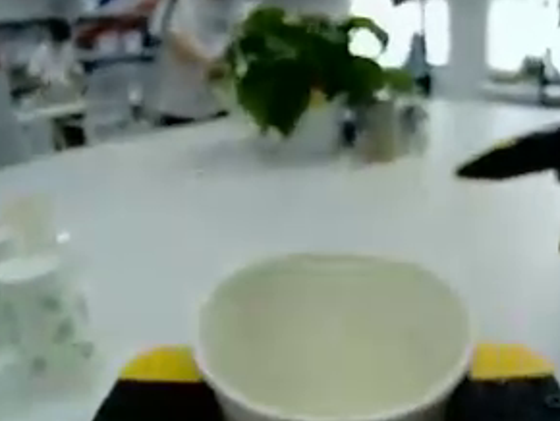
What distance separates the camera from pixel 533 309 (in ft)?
0.908

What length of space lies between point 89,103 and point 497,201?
266.9 cm

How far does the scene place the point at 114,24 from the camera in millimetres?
4692

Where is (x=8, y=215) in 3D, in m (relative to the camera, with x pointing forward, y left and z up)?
(0.325, 0.255, -0.011)

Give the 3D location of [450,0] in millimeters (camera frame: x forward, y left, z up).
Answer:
(4679, -2273, 2802)

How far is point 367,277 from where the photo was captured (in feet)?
0.374

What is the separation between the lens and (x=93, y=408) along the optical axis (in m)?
0.216

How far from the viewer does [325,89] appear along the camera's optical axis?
73.1 centimetres

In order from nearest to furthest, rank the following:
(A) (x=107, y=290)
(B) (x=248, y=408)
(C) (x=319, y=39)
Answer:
(B) (x=248, y=408) < (A) (x=107, y=290) < (C) (x=319, y=39)

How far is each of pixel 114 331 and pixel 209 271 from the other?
118 millimetres

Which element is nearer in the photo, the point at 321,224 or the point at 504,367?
the point at 504,367

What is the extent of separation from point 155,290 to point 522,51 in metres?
5.394

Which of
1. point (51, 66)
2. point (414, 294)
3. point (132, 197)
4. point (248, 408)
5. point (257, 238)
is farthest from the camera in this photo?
point (51, 66)

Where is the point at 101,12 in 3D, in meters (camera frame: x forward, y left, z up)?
(4.536, 2.388, 2.476)

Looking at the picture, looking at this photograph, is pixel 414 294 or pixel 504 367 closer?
pixel 504 367

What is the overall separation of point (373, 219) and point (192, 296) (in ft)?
0.804

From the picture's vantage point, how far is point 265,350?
0.112 m

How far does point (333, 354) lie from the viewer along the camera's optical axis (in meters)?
0.117

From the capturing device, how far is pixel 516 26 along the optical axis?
13.782ft

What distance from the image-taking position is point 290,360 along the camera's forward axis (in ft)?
0.380

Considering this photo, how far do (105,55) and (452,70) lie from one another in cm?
461.7

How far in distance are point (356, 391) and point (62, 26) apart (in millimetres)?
5404

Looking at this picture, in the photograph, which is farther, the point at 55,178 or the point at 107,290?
the point at 55,178
